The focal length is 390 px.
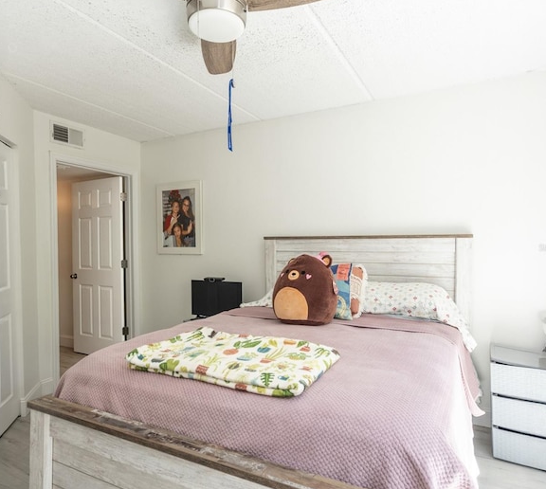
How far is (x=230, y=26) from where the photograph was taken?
63.5 inches

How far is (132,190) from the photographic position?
13.5 ft

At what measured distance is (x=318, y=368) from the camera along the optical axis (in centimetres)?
141

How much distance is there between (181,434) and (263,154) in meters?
2.60

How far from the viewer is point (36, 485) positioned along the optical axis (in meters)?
1.56

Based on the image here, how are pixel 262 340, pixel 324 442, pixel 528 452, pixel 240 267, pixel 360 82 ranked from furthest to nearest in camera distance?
pixel 240 267
pixel 360 82
pixel 528 452
pixel 262 340
pixel 324 442

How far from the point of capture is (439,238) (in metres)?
2.67

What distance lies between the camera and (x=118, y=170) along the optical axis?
12.8ft

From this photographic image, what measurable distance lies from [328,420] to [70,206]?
4614mm

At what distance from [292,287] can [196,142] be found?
7.00 feet

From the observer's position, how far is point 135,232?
4.15m

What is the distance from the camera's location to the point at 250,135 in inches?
138

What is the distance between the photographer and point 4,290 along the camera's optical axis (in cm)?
266

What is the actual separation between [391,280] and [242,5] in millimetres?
2025

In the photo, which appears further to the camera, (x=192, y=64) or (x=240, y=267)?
(x=240, y=267)

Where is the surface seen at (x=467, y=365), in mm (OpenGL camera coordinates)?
(1110, -689, -2196)

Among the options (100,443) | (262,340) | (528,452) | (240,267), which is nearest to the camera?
(100,443)

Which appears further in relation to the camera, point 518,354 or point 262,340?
point 518,354

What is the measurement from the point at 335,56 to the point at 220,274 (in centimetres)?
217

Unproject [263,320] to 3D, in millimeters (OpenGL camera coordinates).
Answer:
(-63, -483, -2446)

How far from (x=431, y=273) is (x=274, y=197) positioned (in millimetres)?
1451

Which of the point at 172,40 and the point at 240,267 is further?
the point at 240,267

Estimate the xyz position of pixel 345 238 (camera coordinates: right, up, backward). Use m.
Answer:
(0.56, 0.05, -3.01)
